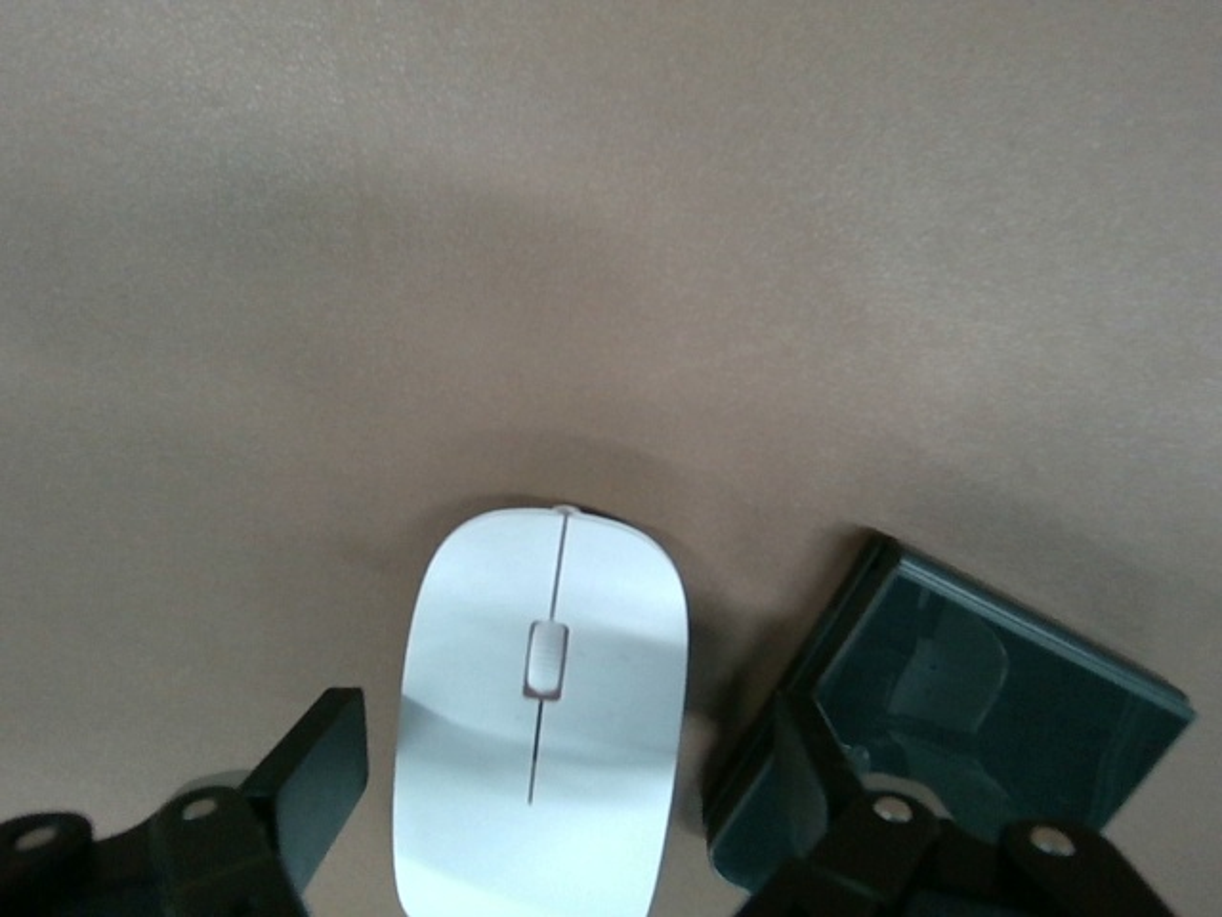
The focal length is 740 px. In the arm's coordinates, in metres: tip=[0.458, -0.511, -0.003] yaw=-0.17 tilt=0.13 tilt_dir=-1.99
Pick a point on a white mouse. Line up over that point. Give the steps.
White mouse: at (539, 707)
Going straight down, the gripper lands at: (570, 746)
Error right in the image ≈ -0.003 m
Error up in the image ≈ 0.021 m
Image right, in the arm's axes = (cos(yaw), sin(yaw)) = (cos(-0.17), sin(-0.17)) = (0.986, -0.169)
Image up, in the arm's axes = (-sin(yaw), cos(yaw)) = (0.169, 0.986)
Move = error right × image right + error up × image up = -0.003 × (0.986, -0.169) + 0.021 × (0.169, 0.986) = (0.001, 0.021) m
Target = tip + move = (0.458, -0.511) + (0.001, 0.021) = (0.459, -0.490) m
Length of the move = √(0.001² + 0.021²) = 0.021 m
Lined up already (within 0.02 m)? 0.021 ≥ 0.02, so no
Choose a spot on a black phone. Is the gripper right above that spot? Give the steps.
Black phone: at (974, 726)
Going straight down, the gripper lands at: (570, 746)
Error right in the image ≈ 0.085 m
Error up in the image ≈ 0.009 m
Image right, in the arm's axes = (cos(yaw), sin(yaw)) = (cos(-0.17), sin(-0.17)) = (0.986, -0.169)
Image up, in the arm's axes = (-sin(yaw), cos(yaw)) = (0.169, 0.986)
Move = error right × image right + error up × image up = 0.085 × (0.986, -0.169) + 0.009 × (0.169, 0.986) = (0.085, -0.005) m
Target = tip + move = (0.458, -0.511) + (0.085, -0.005) = (0.543, -0.516) m
Length of the move = √(0.085² + (-0.005)²) = 0.085 m
Lined up (within 0.02 m)? 0.085 ≥ 0.02, so no
